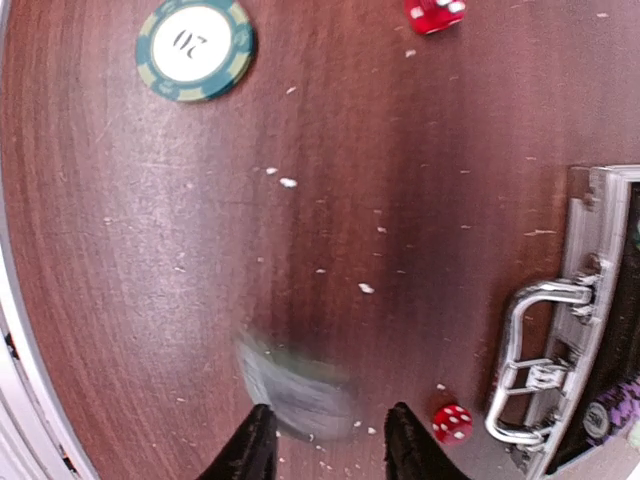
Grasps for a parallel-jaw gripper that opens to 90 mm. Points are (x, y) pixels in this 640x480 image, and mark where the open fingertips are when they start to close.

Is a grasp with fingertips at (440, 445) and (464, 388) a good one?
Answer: Yes

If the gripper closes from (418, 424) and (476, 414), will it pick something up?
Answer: Yes

